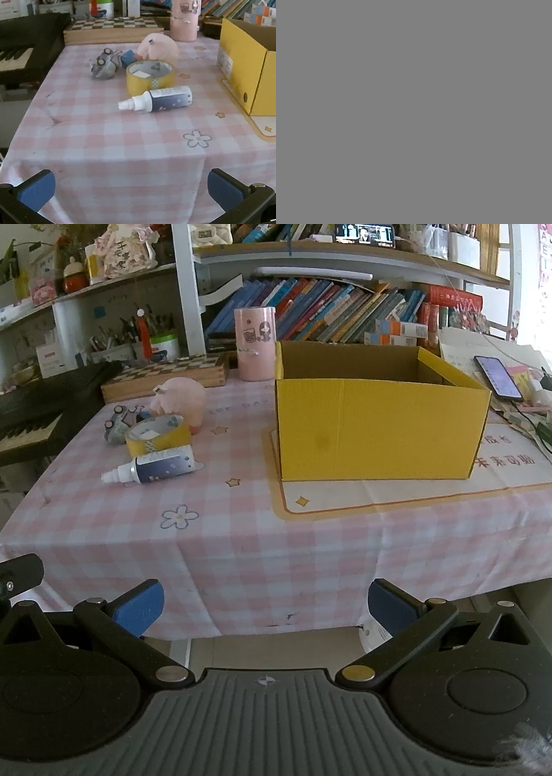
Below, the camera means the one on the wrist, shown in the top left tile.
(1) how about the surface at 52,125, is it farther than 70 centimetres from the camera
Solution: No
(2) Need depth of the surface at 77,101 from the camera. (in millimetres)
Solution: 402 millimetres.
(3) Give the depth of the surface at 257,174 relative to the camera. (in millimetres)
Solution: Roughly 328 millimetres from the viewpoint.
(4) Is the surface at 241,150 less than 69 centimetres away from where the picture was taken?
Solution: Yes
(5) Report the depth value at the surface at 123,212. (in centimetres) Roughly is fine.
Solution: Maybe 36 centimetres.
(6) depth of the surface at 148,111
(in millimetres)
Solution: Estimated at 371 millimetres.
